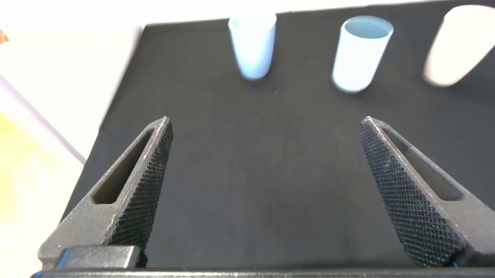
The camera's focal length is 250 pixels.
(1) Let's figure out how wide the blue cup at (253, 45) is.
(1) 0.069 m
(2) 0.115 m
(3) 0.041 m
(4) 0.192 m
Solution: 1
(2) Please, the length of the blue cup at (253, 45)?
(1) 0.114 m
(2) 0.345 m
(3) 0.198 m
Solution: 1
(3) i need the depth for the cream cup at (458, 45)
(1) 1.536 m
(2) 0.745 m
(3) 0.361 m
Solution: 3
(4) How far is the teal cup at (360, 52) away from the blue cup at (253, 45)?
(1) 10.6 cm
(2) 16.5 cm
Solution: 2
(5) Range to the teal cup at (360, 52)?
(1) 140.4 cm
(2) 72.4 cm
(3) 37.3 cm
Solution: 3
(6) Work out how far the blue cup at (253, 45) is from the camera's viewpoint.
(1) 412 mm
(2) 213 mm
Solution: 1
